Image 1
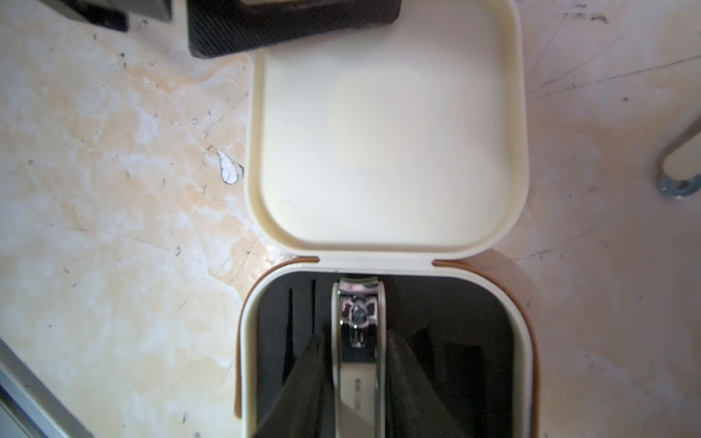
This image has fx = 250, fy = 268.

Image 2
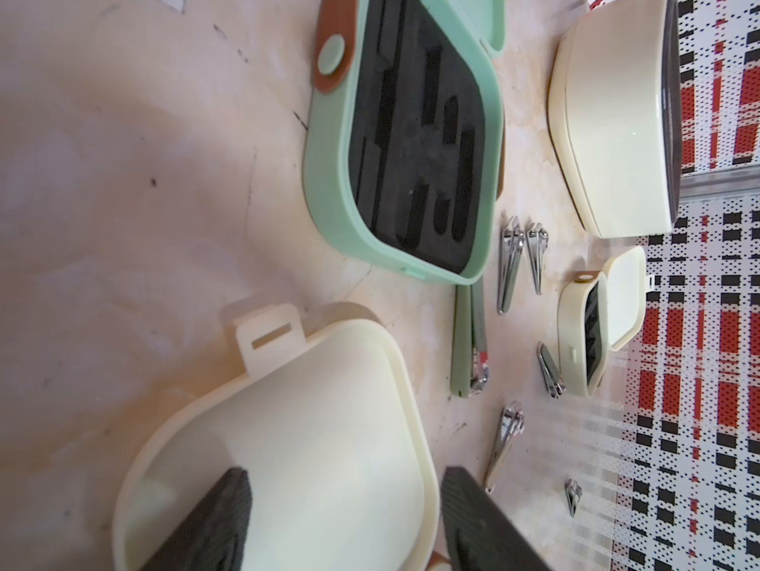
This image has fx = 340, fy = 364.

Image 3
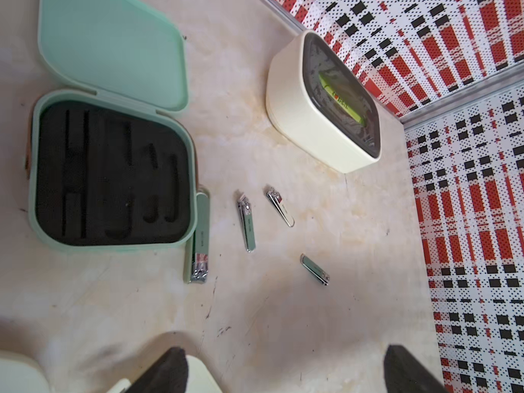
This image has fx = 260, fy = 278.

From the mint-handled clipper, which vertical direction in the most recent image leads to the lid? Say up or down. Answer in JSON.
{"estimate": "up"}
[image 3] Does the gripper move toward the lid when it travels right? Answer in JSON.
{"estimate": false}
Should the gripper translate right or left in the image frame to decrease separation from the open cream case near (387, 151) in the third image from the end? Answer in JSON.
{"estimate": "right"}
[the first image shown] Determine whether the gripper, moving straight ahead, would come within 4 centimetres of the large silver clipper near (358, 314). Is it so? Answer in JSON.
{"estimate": true}
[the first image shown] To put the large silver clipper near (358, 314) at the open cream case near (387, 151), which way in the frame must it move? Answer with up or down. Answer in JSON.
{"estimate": "up"}
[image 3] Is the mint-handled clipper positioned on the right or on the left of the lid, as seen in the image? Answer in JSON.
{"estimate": "right"}
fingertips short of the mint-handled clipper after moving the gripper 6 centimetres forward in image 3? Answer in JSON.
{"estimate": true}
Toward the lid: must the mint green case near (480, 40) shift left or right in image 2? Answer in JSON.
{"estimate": "left"}
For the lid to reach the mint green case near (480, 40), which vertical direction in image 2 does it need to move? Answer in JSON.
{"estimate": "up"}
